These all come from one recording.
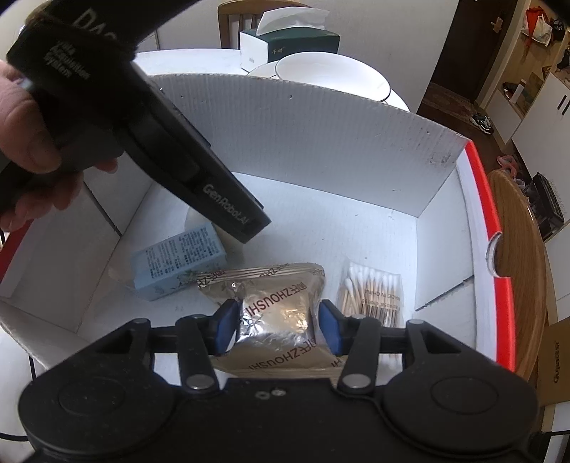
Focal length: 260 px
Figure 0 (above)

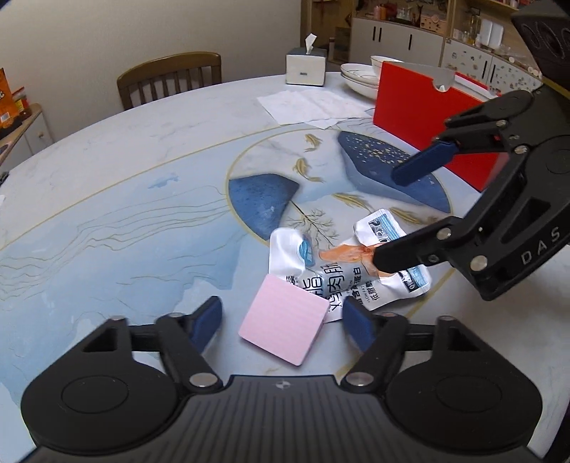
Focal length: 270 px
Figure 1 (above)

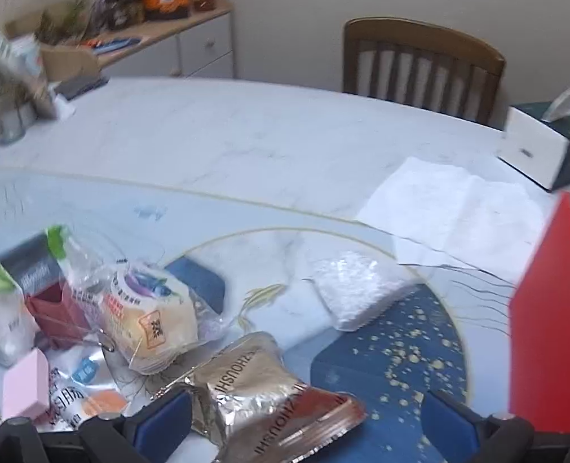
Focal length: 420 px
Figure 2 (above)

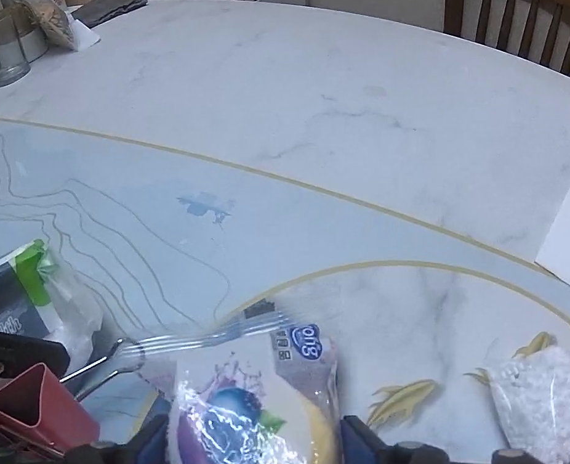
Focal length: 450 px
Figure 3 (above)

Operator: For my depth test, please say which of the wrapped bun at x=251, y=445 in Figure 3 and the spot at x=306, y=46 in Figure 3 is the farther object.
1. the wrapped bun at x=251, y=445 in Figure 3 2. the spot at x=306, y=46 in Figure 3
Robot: 2
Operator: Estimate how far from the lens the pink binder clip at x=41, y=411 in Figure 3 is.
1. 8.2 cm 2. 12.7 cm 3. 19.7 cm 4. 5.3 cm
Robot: 2
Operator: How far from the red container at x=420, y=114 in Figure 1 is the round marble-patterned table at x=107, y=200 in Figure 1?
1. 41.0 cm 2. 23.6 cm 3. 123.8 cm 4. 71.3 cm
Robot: 1
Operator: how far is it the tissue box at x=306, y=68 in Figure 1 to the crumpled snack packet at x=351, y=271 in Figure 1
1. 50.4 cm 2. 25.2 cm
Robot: 1
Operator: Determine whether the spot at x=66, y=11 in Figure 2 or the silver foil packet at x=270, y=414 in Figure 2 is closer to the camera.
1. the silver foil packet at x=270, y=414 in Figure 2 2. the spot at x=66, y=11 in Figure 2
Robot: 1
